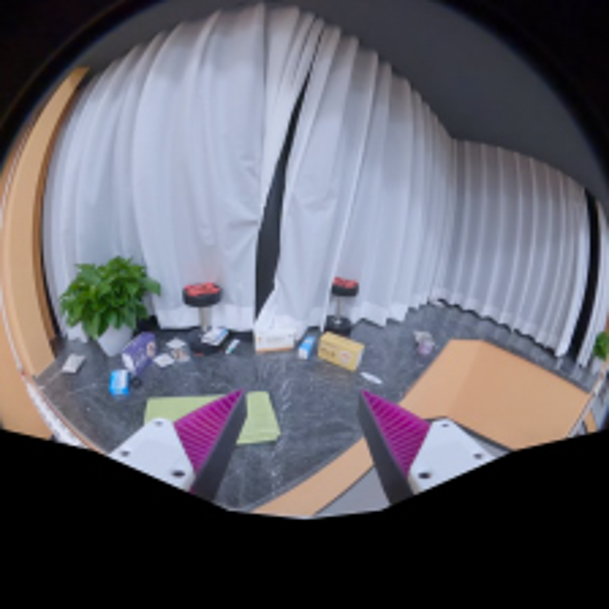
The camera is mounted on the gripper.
Do you think the dark speckled table seen at (314, 395) or the light green towel seen at (256, 420) is closer to the camera? Return JSON.
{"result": "light green towel"}
camera to the green plant seen at (110, 289) distance pls
(in cm) Return JSON.
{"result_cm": 58.3}
How far is the tan board seen at (498, 390) from where the picture was taken (cm)? Return JSON.
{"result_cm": 80.0}
What's the camera depth reading for the small yellow box seen at (341, 349) (cm)? Return JSON.
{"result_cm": 92.4}
Of point (262, 218) and point (229, 167), which sits deeper in the scene? Return JSON.
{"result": "point (262, 218)"}
Who's farther from the camera here, point (458, 270) or point (504, 284)? Return JSON.
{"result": "point (458, 270)"}
